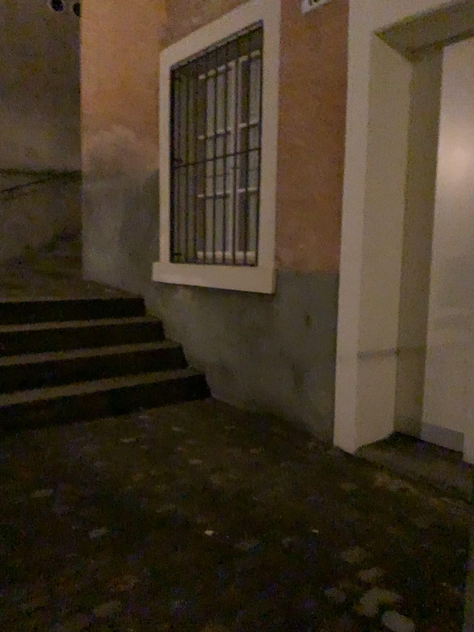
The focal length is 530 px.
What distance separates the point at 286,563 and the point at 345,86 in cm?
213

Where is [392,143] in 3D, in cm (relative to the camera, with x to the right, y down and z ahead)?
(79, -84, 268)

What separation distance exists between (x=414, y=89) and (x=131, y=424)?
2.35 m

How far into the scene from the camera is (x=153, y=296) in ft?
13.9

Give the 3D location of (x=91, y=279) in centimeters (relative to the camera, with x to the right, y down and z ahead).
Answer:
(-129, -27, 471)

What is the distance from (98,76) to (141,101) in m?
0.43

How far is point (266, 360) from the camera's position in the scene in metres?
3.20

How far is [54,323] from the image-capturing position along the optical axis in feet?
12.3

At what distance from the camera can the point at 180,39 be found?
3.85 metres

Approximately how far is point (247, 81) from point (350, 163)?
138 cm

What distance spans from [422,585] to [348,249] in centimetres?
153

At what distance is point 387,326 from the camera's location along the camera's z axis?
2777 millimetres

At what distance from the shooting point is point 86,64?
4578 mm

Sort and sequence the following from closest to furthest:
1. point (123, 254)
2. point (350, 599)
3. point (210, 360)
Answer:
1. point (350, 599)
2. point (210, 360)
3. point (123, 254)

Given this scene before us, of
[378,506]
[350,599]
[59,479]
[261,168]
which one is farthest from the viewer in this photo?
[261,168]

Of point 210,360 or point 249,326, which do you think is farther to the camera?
point 210,360

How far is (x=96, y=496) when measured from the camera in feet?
7.04

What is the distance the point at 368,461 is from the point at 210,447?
794mm

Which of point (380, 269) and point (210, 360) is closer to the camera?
point (380, 269)

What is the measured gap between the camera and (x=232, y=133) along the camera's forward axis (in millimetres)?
3682

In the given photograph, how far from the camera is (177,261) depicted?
4.09 m

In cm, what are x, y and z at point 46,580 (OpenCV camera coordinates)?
(-57, 82, 160)

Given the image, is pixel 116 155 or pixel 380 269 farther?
pixel 116 155
